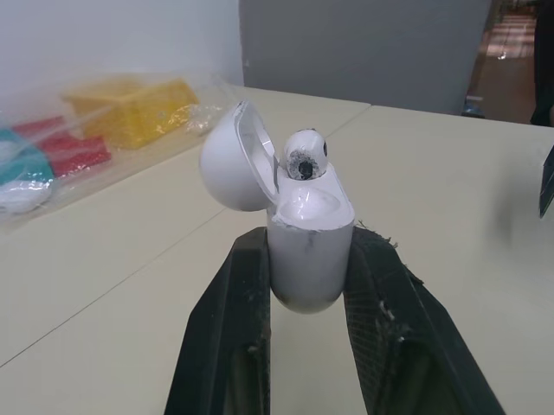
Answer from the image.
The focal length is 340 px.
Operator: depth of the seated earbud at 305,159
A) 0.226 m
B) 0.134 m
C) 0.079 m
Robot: C)
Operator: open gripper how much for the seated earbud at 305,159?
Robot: 0.010 m
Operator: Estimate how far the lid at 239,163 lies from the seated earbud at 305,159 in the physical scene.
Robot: 0.017 m
